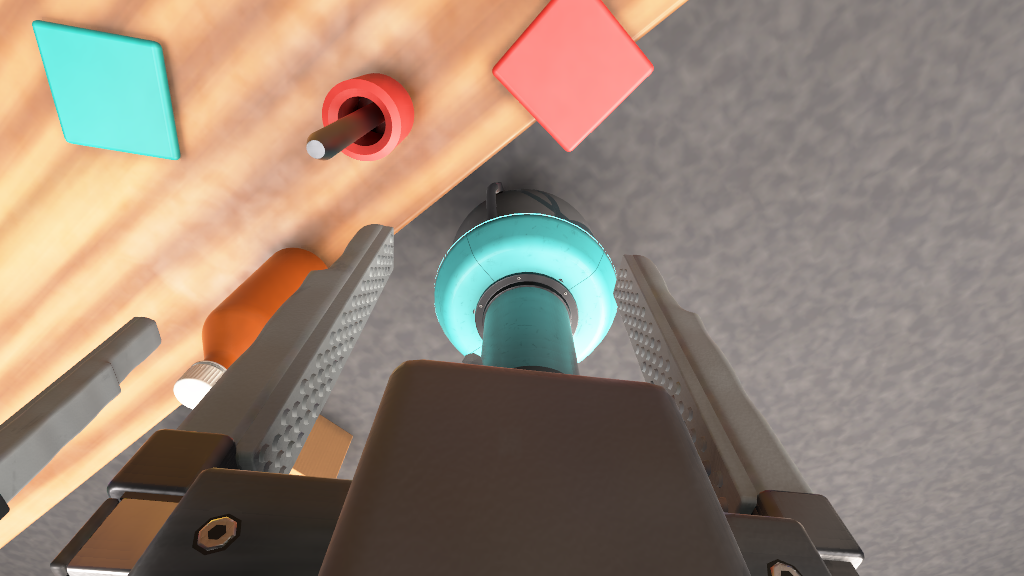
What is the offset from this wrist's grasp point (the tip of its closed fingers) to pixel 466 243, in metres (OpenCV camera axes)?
(-0.081, -0.071, 0.677)

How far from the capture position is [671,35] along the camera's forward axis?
3.278 ft

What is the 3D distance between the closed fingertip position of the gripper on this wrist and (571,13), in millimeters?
255

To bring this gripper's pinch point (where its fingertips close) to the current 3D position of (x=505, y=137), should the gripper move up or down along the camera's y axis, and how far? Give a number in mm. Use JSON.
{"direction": "up", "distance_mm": 115}

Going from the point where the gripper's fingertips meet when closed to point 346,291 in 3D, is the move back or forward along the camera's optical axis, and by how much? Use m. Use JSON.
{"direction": "back", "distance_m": 0.047}

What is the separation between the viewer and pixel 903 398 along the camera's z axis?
1.49 meters

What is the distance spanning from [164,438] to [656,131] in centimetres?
116.4

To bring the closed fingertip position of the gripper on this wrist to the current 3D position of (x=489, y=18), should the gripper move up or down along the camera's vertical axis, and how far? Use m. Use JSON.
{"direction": "up", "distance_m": 0.190}

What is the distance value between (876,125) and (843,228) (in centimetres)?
25.7

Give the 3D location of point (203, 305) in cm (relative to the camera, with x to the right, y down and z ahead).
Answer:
(-30.9, 1.8, 46.6)

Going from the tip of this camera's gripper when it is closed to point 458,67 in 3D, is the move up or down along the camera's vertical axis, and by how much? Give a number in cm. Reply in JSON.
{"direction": "up", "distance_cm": 16.1}

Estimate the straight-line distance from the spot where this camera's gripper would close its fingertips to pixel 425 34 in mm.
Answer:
264

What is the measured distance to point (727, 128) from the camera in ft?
3.58

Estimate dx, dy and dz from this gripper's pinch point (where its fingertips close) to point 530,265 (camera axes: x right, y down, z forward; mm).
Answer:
(34, -30, 656)

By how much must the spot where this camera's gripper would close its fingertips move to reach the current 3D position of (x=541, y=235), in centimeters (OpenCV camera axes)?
(5.3, -8.2, 64.5)

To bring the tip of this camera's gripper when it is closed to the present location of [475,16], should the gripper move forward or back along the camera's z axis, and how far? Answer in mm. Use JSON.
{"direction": "forward", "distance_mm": 176}

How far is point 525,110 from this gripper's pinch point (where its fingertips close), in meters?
0.25

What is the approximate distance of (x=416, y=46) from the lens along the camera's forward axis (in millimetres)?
354

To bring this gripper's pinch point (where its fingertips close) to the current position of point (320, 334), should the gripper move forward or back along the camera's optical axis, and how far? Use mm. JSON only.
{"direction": "back", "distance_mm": 64}

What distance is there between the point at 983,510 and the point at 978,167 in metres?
1.44
